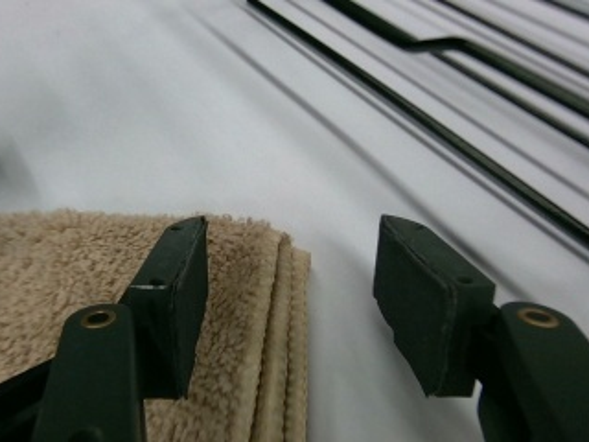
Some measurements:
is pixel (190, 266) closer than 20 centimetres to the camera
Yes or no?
yes

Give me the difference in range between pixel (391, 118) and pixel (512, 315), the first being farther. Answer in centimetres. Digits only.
8.9

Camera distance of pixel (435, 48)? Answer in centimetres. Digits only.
17.1

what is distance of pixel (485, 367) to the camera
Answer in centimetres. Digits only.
7.0

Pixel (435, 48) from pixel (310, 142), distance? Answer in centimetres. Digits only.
6.8

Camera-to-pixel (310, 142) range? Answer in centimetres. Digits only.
15.7

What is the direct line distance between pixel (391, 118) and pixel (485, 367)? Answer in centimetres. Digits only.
10.8

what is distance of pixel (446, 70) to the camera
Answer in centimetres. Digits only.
16.4

